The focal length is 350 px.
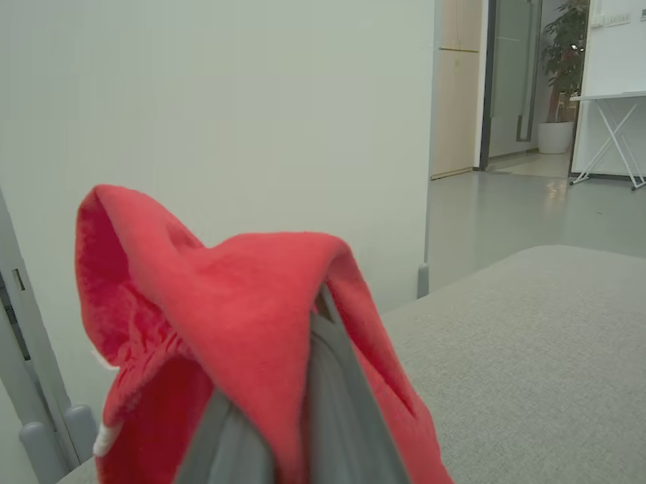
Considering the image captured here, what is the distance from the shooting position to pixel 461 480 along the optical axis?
1.028ft

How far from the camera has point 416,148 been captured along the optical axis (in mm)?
958

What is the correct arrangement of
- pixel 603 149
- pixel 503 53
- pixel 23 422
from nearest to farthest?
1. pixel 23 422
2. pixel 603 149
3. pixel 503 53

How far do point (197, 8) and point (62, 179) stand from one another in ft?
1.151

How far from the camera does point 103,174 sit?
0.514 m

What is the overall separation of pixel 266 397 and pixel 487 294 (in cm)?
64.2

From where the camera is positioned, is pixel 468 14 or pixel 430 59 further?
pixel 468 14

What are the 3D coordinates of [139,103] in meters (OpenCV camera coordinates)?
(-0.292, -0.221, 0.526)

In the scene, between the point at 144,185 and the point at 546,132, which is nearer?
the point at 144,185

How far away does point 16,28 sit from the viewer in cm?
41.0

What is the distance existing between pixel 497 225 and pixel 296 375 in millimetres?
2398

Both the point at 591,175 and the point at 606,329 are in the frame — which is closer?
the point at 606,329

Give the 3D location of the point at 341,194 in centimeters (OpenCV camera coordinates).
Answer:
(4.1, -10.9, 82.8)

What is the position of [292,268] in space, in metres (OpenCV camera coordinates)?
(-0.007, 0.006, 0.085)

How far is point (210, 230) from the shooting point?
2.114 ft

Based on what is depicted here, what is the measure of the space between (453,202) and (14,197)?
8.895 ft

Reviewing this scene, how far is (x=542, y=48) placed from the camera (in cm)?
405.5

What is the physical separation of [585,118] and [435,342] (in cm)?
339.7

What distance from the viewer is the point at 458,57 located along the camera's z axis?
3.230 meters

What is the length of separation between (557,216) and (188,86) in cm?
244.7

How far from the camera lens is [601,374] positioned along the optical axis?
1.435 feet

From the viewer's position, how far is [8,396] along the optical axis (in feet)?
1.610

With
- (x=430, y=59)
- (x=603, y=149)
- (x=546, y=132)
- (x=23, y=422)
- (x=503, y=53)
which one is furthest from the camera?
(x=546, y=132)
